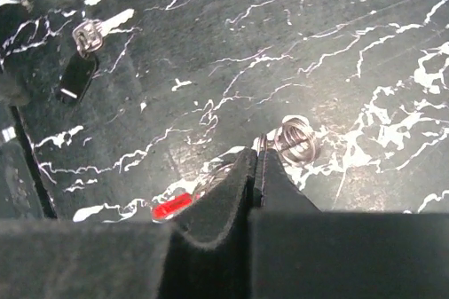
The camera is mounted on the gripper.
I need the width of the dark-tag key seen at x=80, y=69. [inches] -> It measures about 1 in.
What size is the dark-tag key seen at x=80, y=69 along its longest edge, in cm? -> Estimated 4 cm.
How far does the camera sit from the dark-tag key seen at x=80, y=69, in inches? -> It's roughly 12 in from the lens.
